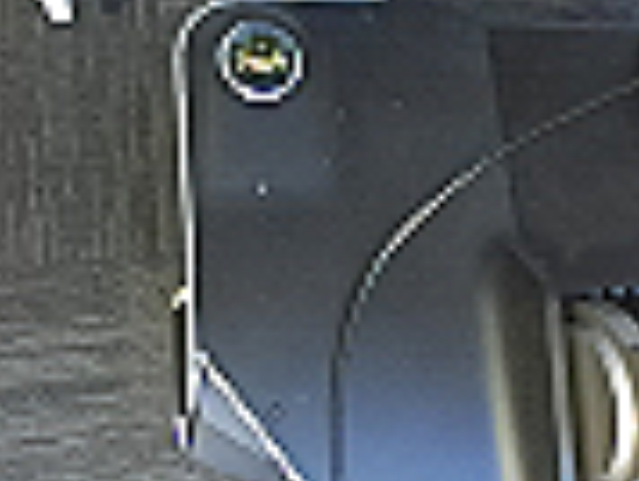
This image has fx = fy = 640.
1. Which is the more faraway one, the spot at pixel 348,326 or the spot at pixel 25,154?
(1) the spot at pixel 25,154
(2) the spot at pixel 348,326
1
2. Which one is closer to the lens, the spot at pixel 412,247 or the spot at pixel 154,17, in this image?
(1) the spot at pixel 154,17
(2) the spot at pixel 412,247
2
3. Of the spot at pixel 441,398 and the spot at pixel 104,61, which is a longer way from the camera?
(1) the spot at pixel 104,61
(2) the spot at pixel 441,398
1
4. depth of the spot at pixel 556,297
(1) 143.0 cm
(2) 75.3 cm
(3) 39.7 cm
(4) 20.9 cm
3
